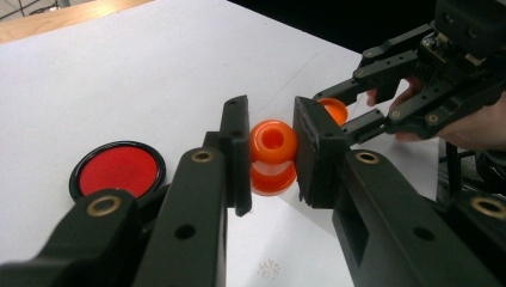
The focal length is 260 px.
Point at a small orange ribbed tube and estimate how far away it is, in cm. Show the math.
Location: (272, 136)
Edge pixels: (273, 120), (273, 195)
Size in pixels = 195 - 120 = 75 px
Real size ≈ 3.1 cm
Depth = focal length * real size / size in pixels = 260 * 3.1 / 75 = 10.7 cm
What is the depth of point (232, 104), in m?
0.10
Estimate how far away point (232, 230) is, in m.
0.20
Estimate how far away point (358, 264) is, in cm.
6.8
